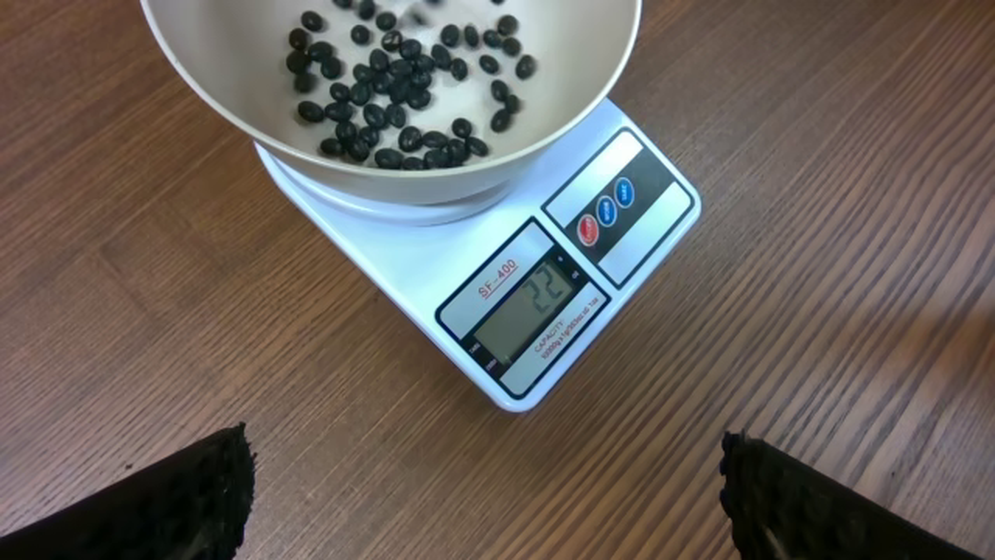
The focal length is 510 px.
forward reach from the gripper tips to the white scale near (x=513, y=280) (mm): 141
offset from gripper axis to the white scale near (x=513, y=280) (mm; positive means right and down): (+7, +31)
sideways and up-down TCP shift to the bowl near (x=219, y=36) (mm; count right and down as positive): (-105, -72)
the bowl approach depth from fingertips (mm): 139
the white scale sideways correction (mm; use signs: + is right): +7
